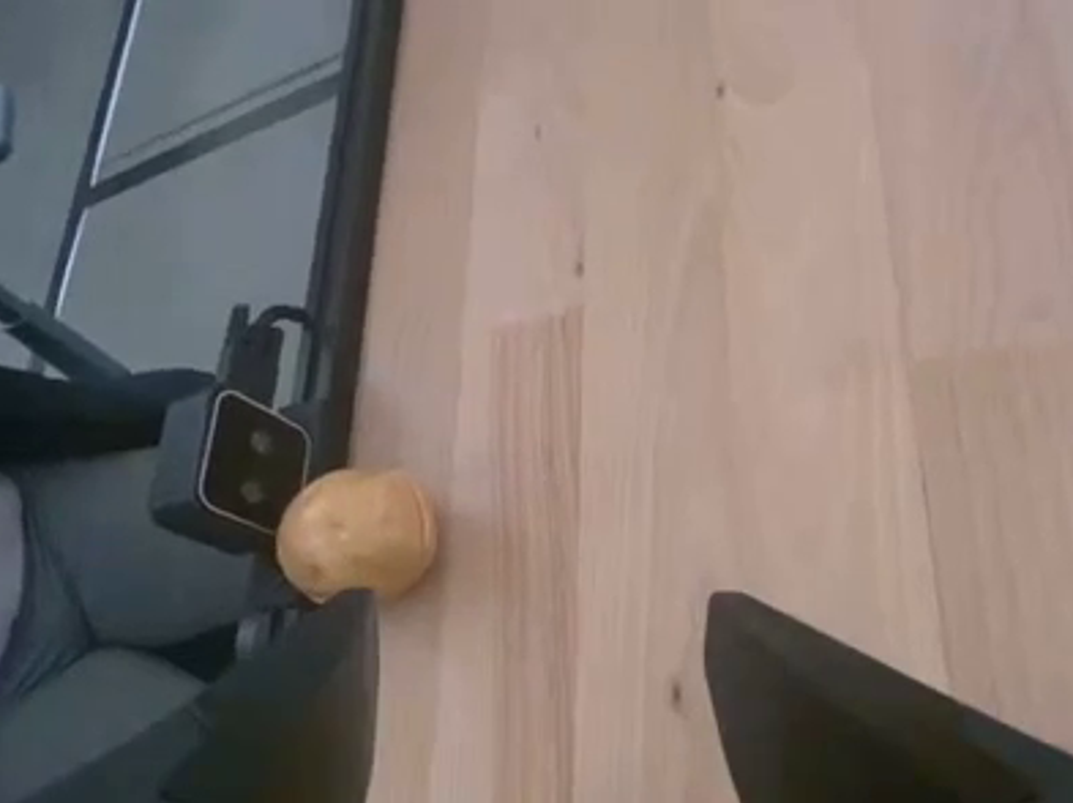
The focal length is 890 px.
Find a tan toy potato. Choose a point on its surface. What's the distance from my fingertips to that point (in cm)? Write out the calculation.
Where the fingertips would meet: pixel (560, 640), depth ~ 10.9 cm
Tan toy potato: pixel (359, 536), depth ~ 27.2 cm
Forward = object depth - fingertip depth = 27.2 - 10.9 = 16.3 cm
Right of the fingertips ~ -4.6 cm
Down from the fingertips ~ -0.4 cm
Straight-line distance = sqrt(forward**2 + right**2 + down**2) = sqrt(16.3**2 + (-4.6)**2 + (-0.4)**2) = 16.9 cm
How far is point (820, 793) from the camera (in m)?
0.08
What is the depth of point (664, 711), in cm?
23.9
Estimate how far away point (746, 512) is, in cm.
24.6
